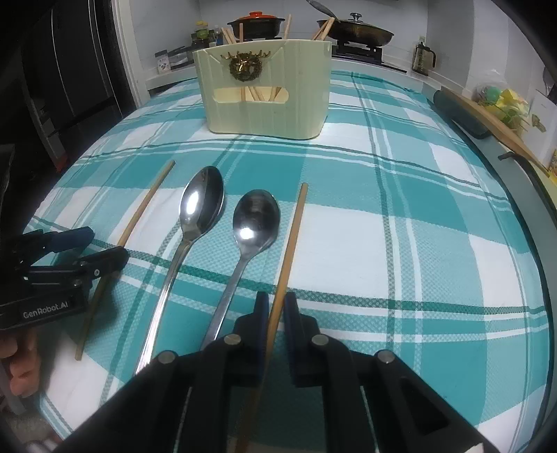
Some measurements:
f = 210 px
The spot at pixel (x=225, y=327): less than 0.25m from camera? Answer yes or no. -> yes
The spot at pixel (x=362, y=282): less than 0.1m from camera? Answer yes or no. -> no
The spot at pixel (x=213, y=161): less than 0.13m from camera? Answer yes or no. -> no
